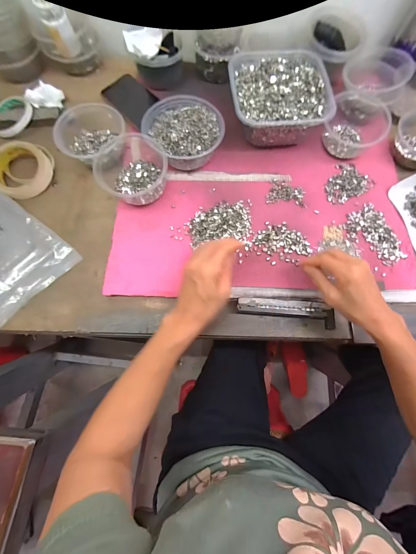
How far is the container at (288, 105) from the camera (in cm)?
47.5
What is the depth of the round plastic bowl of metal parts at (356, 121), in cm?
47.4
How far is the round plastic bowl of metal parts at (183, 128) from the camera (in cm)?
45.4
